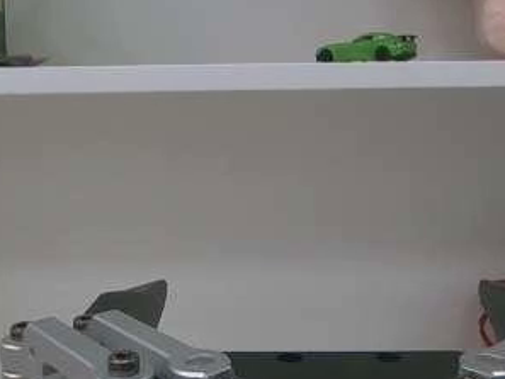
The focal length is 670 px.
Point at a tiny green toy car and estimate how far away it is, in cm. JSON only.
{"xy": [380, 45], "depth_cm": 51.6}
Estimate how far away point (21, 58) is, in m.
0.574
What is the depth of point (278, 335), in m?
0.722
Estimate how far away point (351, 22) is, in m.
0.692
